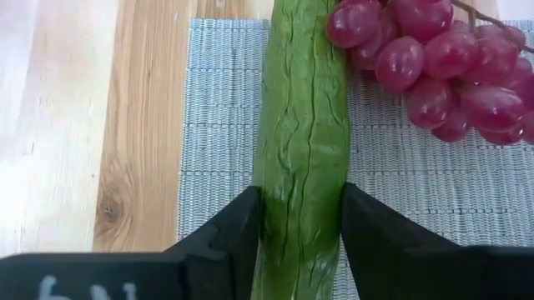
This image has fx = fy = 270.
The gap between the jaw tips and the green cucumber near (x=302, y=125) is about 1 inch.
